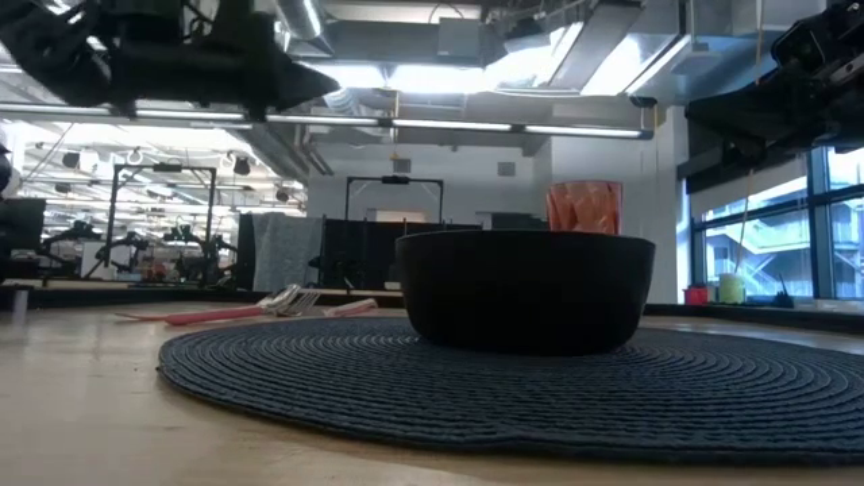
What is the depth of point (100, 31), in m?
0.40
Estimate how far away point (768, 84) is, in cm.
36.6
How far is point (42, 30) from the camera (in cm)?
37.7
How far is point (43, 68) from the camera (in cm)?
38.3
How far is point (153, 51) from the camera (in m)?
0.41
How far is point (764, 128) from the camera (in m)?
0.37
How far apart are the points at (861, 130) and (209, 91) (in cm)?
58.0
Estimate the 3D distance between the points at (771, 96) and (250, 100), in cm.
48.0
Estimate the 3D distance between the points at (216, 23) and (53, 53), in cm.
13.7
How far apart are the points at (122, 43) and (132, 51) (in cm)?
1.8
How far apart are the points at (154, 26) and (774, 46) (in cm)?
58.6
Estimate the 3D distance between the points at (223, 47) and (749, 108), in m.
0.49
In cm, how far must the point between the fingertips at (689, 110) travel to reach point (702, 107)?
1.1
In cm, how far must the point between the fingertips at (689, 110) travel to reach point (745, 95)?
4.2
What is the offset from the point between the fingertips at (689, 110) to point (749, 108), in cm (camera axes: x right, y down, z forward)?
3.9, 0.5, -2.2
